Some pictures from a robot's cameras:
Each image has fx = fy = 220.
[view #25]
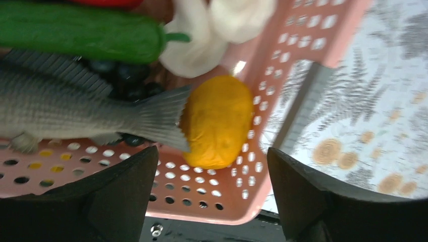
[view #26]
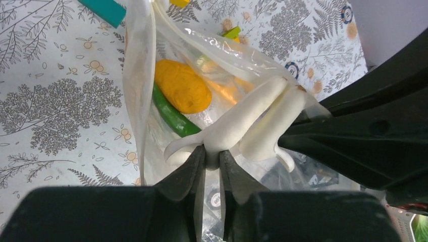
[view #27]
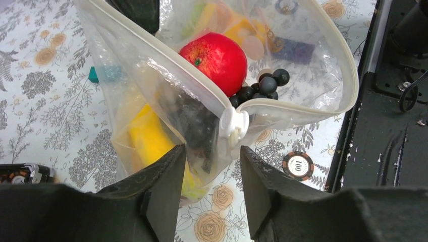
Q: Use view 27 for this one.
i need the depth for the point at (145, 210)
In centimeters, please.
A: It's 6.8cm away.
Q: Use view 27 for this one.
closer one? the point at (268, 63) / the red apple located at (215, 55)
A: The closer one is the red apple located at (215, 55).
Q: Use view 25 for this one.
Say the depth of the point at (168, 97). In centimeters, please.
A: About 16.7cm.
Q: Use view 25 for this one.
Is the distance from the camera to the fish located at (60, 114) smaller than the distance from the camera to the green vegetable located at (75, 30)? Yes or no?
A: No.
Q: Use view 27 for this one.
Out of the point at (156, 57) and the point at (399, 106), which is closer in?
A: The point at (156, 57).
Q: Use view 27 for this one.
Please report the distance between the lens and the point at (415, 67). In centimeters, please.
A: The point at (415, 67) sits about 30.8cm away.
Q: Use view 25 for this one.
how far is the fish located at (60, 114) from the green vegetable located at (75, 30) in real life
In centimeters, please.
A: Close to 6.8cm.
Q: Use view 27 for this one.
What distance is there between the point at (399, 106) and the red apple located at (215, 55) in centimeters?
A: roughly 27.1cm
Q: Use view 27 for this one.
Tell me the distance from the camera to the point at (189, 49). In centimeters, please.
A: I'd estimate 22.7cm.
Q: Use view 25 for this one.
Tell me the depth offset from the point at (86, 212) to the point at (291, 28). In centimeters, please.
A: The gap is 11.2cm.
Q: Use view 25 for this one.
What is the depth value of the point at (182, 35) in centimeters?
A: The depth is 16.3cm.
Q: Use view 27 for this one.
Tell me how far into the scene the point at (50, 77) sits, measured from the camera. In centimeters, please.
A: 38.6cm from the camera.
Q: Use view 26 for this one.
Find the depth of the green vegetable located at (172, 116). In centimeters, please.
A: That's 29.3cm.
